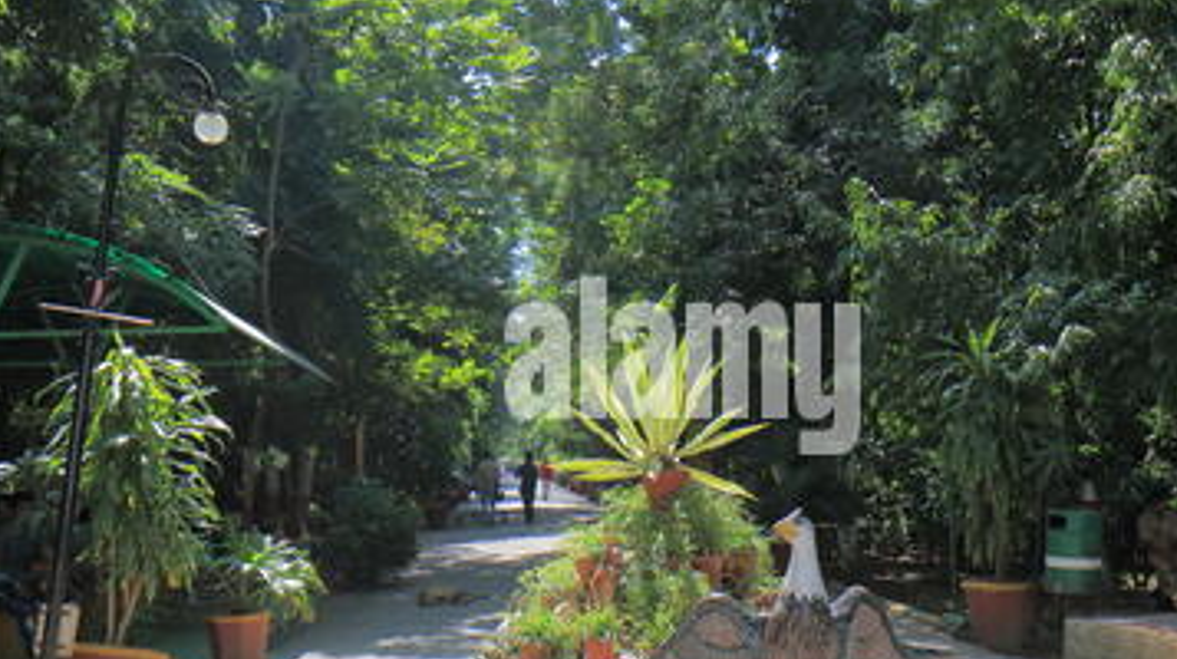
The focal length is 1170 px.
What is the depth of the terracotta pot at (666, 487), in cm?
766.4
